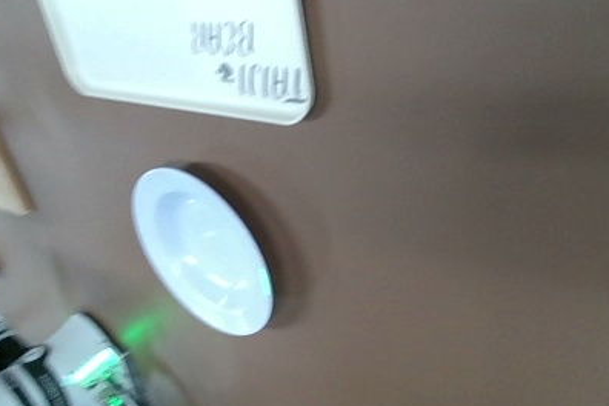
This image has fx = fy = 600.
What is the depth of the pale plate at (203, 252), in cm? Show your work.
True size: about 21.8 cm
Edge pixels: (149, 171), (256, 331)
Apparent size = sqrt((256 - 149)^2 + (331 - 171)^2) = 192 px
Distance = focal length * true size / apparent size = 600 * 21.8 / 192 = 68.1 cm
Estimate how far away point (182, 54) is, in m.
0.576
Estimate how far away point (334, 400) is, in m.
0.711
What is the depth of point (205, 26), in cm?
53.7
